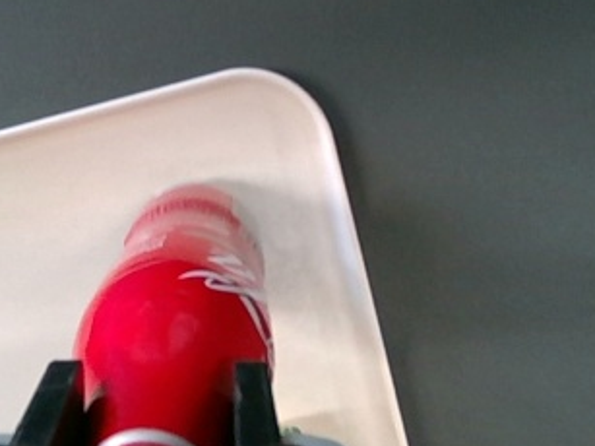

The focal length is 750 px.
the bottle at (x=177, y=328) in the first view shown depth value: 14.7 centimeters
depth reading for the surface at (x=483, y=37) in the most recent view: 29.0 centimeters
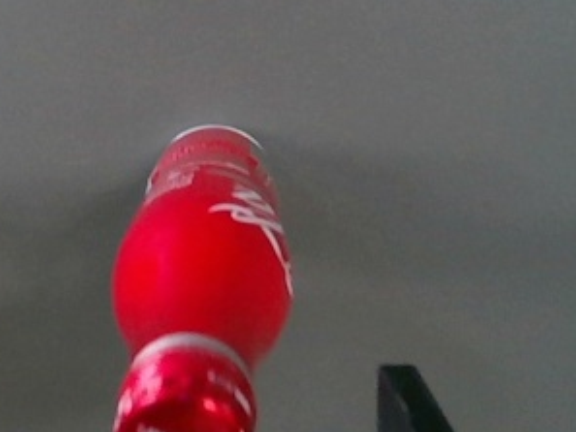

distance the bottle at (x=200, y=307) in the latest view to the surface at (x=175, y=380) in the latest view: 2.8 centimeters
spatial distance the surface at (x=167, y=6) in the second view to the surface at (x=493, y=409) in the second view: 22.4 centimeters
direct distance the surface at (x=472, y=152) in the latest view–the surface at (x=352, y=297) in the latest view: 7.9 centimeters
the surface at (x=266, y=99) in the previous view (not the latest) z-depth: 29.5 centimeters
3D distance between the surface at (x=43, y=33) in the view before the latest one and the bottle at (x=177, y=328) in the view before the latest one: 19.3 centimeters
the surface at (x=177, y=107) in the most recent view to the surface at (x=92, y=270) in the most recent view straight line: 7.9 centimeters
